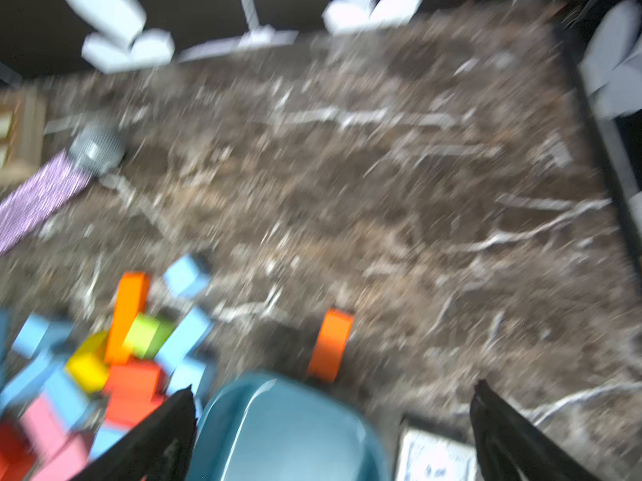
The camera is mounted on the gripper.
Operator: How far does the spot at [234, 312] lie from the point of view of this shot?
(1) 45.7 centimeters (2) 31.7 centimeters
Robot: 2
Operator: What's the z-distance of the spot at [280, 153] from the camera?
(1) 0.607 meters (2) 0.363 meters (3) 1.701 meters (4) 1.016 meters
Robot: 2
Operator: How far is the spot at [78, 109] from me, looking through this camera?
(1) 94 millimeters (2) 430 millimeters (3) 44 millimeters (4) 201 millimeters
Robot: 2
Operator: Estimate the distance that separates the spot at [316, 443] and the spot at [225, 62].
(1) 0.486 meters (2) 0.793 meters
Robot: 1
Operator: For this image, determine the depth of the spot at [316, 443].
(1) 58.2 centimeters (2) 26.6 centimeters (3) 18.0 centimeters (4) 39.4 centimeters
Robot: 2
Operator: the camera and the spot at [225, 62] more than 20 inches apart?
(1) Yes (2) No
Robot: 2
